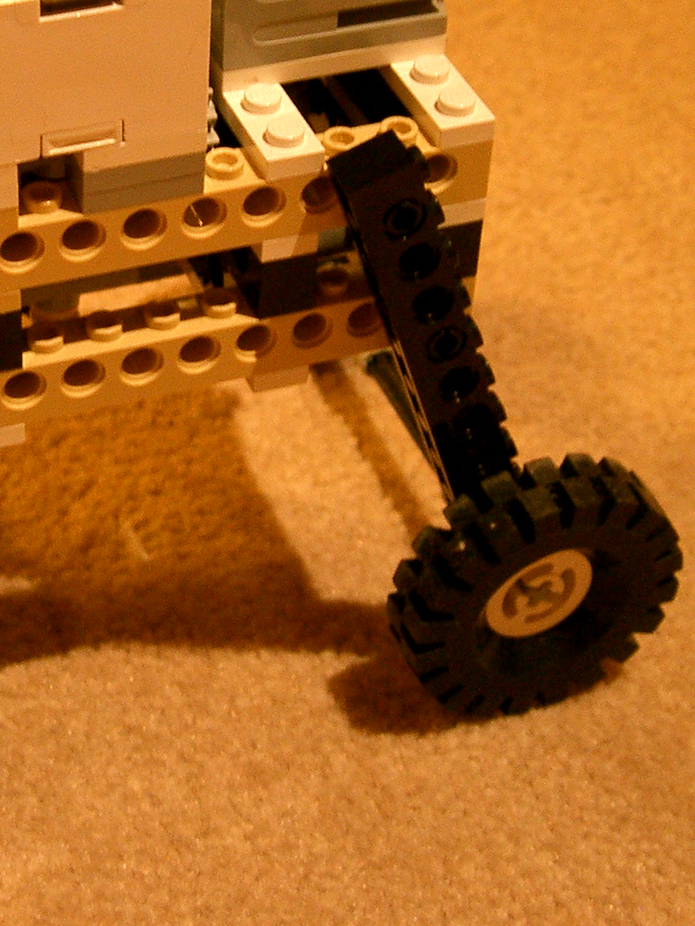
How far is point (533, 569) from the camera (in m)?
0.304
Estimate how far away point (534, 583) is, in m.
0.304
